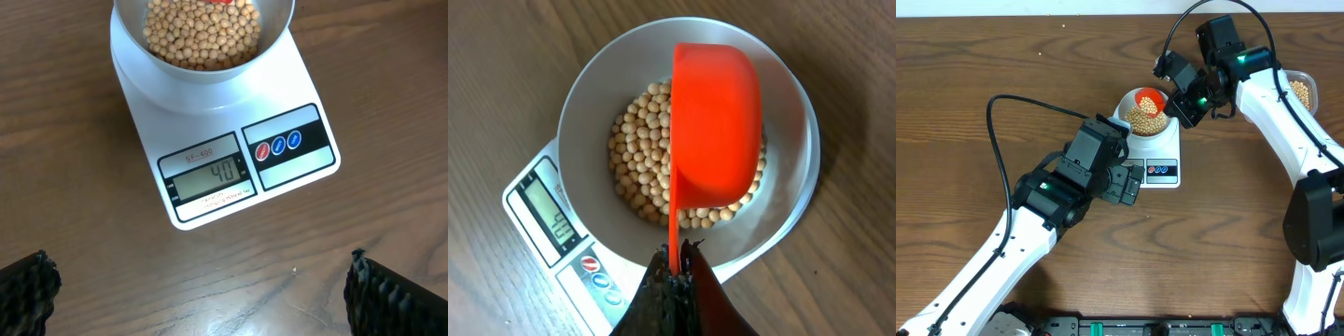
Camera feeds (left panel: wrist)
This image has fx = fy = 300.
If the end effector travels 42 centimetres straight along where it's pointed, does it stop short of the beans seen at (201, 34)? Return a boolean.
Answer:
false
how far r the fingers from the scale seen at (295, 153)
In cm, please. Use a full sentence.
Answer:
The scale seen at (295, 153) lies roughly 18.5 centimetres from the fingertips.
